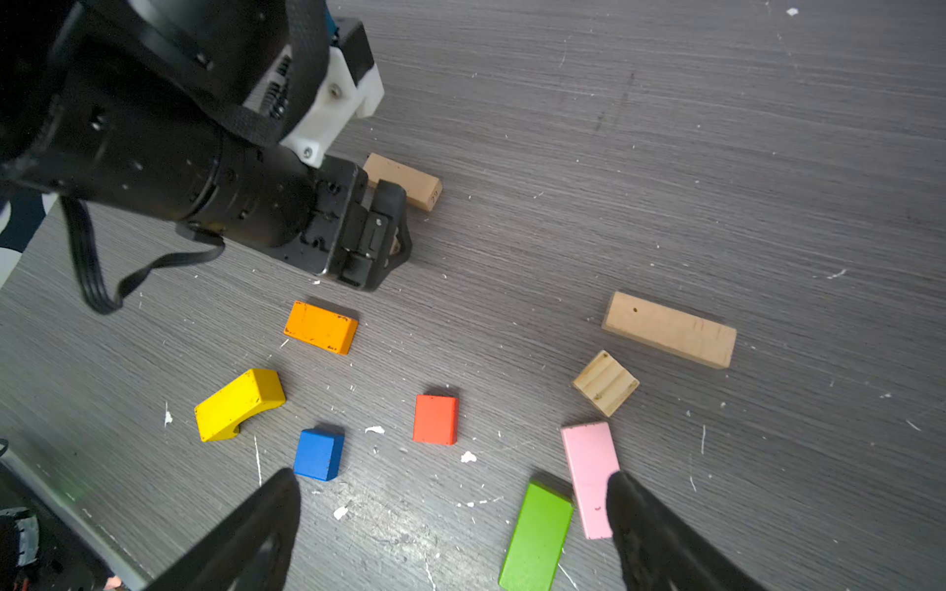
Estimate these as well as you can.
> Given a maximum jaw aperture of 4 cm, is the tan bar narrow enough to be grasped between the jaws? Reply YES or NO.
YES.
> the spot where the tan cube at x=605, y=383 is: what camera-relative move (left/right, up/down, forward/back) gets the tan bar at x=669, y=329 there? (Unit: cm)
4.2 cm to the left, 3.3 cm down and 0.0 cm back.
